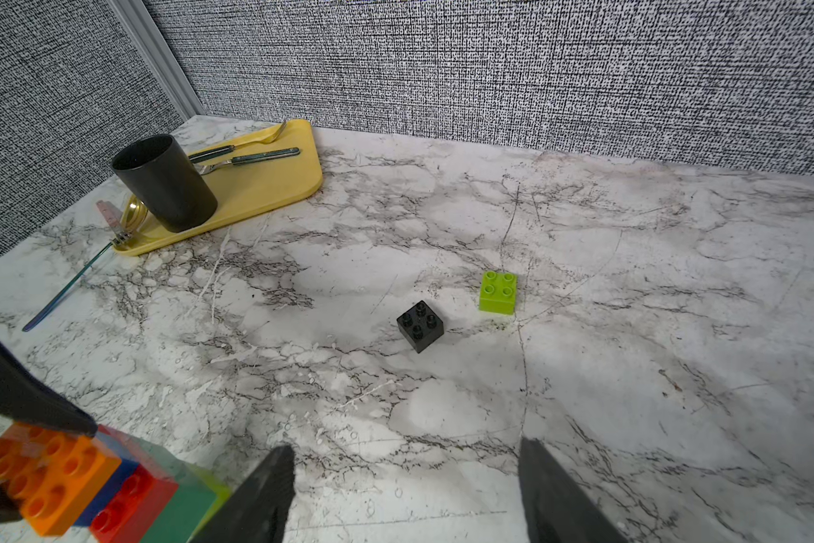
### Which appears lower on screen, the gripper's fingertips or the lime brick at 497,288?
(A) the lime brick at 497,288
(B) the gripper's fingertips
B

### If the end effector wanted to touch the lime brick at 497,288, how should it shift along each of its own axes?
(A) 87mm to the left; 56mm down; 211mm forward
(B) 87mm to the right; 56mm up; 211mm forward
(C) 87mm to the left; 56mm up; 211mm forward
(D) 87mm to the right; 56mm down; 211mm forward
D

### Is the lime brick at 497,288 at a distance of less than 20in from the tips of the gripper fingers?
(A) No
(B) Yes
B

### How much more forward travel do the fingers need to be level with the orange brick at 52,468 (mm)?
26mm.

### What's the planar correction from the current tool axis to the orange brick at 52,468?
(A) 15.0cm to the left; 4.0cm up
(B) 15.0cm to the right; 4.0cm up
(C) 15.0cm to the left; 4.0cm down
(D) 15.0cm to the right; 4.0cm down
C

